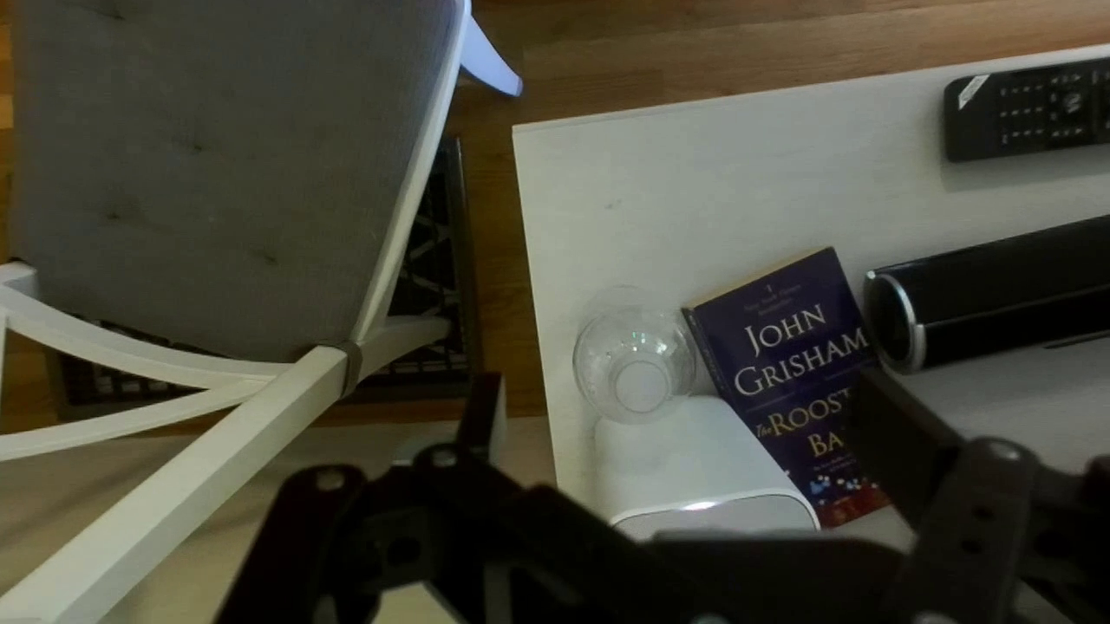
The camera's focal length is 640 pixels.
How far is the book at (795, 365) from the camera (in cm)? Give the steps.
True span ≈ 18.4 cm
Endpoints: (757, 279), (861, 514)
Apparent span = √((861 - 757)² + (514 - 279)²) = 257 px
Distance = focal length · true span / apparent span = 640 · 18.4 / 257 = 45.8 cm
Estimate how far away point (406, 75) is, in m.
0.61
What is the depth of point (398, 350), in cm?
84.7
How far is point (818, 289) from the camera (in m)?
0.43
